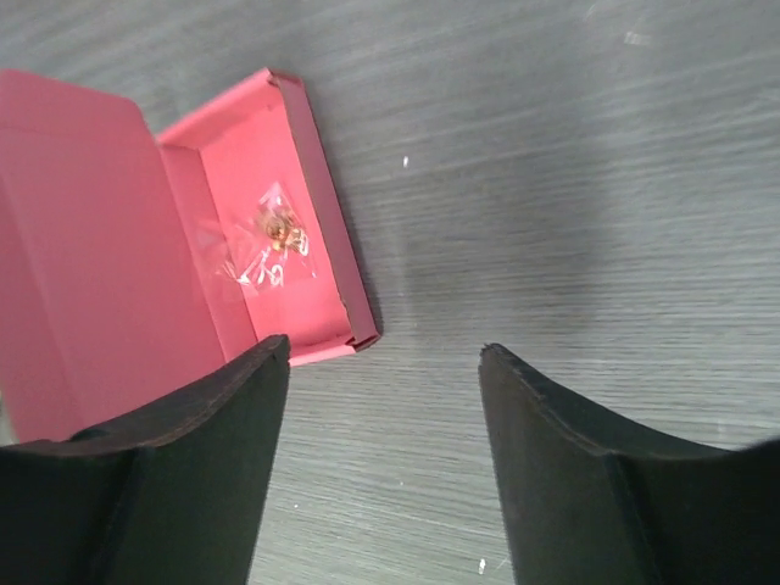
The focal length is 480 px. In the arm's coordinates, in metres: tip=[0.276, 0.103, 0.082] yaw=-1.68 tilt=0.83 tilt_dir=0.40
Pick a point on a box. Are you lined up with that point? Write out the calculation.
Box: pixel (117, 317)
Spot straight below the gripper: (459, 309)
Gap right in the image ≈ -0.112 m
Gap up in the image ≈ 0.001 m
Image right, in the arm's axes = (cos(yaw), sin(yaw)) = (cos(-1.68), sin(-1.68)) = (-0.109, -0.994)
Image up, in the arm's axes = (-sin(yaw), cos(yaw)) = (0.994, -0.109)
Move = gap right · image right + gap up · image up = -0.112 · (-0.109, -0.994) + 0.001 · (0.994, -0.109) = (0.013, 0.111) m
Target = tip + move = (0.276, 0.103) + (0.013, 0.111) = (0.289, 0.214) m
Length of the move = √(0.013² + 0.111²) = 0.112 m
Lined up (within 0.02 m)? 0.112 ≥ 0.02, so no
